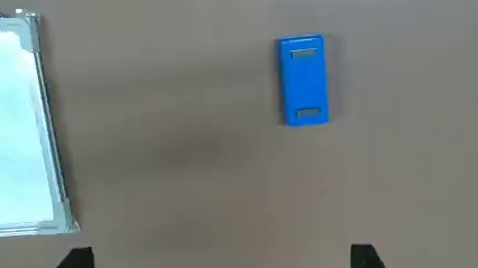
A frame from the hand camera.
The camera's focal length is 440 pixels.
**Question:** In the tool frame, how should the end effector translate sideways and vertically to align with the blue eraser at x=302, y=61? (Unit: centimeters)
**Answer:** Right 6.8cm, up 5.4cm

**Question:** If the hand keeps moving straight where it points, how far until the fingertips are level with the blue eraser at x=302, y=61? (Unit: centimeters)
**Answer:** 36.8cm

